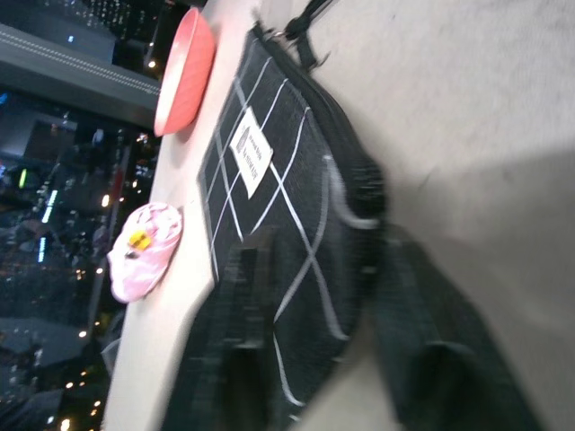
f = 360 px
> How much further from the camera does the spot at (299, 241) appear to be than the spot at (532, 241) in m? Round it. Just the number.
0.06
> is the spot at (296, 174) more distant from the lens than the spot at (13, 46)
no
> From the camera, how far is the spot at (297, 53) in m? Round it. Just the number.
0.20
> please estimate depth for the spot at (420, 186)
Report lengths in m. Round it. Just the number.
0.10
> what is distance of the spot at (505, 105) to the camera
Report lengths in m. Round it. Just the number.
0.08
